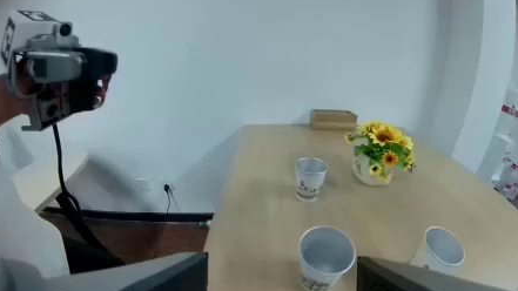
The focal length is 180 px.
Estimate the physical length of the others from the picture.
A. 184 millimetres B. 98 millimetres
B.
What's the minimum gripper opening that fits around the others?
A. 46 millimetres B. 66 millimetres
B.
